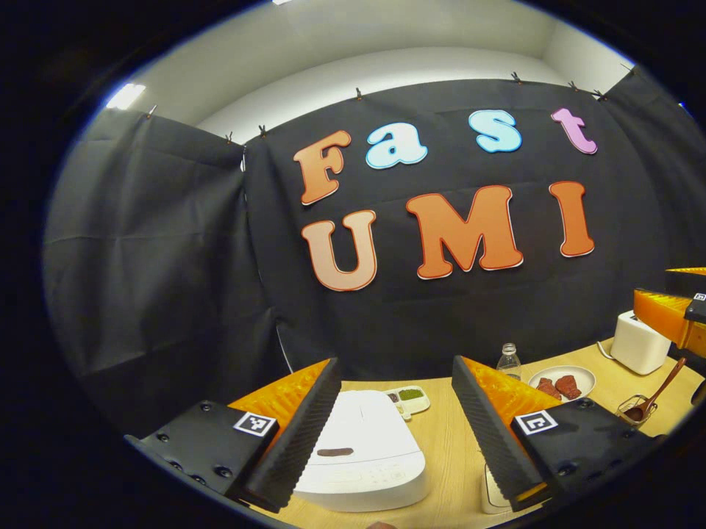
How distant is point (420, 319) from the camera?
78.1 centimetres

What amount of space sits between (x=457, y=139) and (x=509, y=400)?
2.971 feet

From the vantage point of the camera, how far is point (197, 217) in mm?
836

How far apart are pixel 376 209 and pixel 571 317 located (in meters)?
0.841

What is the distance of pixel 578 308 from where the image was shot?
0.493 metres

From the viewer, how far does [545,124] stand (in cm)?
50.9

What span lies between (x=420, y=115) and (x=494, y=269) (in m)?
0.746

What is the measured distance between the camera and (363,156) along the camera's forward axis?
871 mm

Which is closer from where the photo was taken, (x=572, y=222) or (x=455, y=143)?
(x=572, y=222)

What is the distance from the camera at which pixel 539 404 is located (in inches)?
2.37

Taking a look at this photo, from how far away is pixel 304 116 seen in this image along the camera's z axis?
1.038 meters

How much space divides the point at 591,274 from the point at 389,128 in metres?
1.000

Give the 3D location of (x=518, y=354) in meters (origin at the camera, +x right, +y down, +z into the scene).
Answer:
(0.546, 0.356, 0.598)

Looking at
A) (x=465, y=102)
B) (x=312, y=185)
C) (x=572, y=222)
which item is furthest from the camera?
(x=312, y=185)

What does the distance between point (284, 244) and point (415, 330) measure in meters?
0.722

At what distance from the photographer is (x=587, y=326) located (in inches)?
18.40

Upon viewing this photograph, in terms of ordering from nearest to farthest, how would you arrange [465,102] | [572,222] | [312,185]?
1. [572,222]
2. [465,102]
3. [312,185]

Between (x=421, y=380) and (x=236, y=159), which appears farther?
(x=236, y=159)

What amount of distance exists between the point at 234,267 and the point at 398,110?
1063 mm

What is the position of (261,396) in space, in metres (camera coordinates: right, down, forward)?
(-0.050, 0.074, 0.095)

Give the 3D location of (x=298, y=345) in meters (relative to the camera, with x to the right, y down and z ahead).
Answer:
(-0.284, 0.449, 1.080)

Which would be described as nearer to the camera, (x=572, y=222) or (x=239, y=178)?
(x=572, y=222)

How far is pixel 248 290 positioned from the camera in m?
1.030
